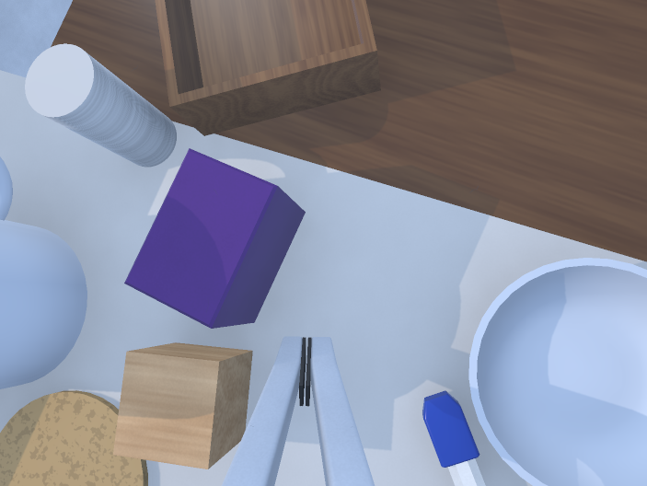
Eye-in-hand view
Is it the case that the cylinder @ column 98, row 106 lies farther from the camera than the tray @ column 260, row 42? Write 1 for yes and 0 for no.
0
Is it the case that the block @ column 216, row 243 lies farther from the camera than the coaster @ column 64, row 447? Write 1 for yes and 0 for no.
0
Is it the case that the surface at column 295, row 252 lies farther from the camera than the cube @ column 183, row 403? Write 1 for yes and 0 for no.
1
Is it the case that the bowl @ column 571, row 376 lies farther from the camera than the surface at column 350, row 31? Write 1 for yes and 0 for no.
0
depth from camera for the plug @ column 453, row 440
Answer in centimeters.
The camera is 18.0cm from the plug @ column 453, row 440.
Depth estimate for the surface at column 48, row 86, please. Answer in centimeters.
17.4cm from the camera.
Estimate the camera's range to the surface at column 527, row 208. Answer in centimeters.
Maybe 20.0cm.
